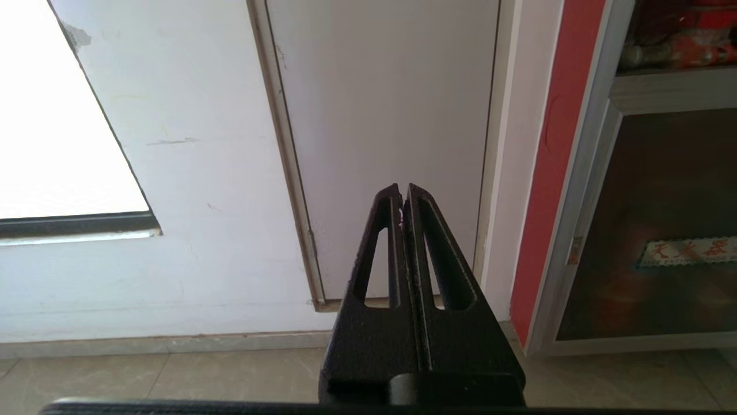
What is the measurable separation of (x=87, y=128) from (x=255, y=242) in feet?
1.850

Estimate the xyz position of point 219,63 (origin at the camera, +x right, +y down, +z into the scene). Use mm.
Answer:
(-346, -342, 858)

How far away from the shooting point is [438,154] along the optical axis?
3.285 feet

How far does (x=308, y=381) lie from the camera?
1.277 metres

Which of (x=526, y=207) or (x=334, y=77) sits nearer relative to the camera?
(x=334, y=77)

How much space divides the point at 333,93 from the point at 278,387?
38.78 inches

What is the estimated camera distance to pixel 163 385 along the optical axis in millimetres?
1346

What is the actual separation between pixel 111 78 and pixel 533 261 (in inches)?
45.74

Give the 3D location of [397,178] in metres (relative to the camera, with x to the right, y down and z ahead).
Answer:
(0.077, -0.091, 1.027)

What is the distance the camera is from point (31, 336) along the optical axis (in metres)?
1.469

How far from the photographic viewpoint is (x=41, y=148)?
1092mm

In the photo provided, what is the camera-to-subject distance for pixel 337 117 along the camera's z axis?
0.953m

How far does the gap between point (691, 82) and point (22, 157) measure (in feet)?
5.531

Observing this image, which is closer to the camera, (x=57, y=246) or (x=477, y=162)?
(x=477, y=162)

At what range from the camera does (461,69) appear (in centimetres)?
87.9

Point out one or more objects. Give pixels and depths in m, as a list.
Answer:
- floor tiles (173,375): 1.372 m

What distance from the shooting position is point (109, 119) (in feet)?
3.096

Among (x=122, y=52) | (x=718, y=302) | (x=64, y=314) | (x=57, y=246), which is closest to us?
(x=122, y=52)
